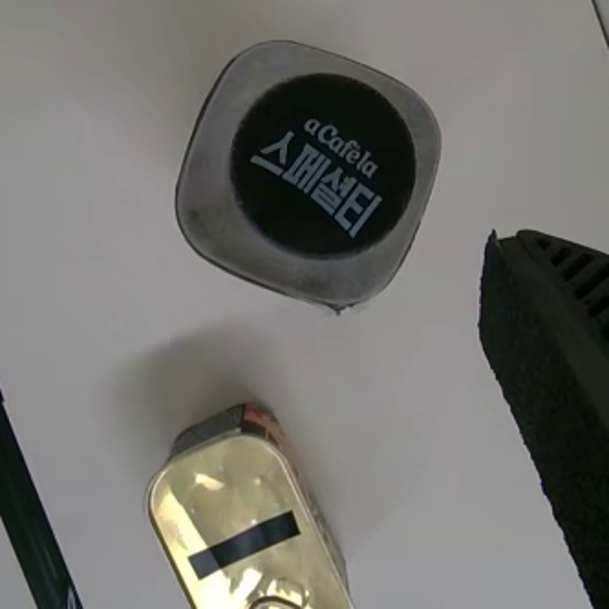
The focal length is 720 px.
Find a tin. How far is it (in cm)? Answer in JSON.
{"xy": [244, 536], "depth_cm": 26.8}
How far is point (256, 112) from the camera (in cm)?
14.8
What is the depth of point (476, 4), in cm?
31.3
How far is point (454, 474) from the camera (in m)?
0.315
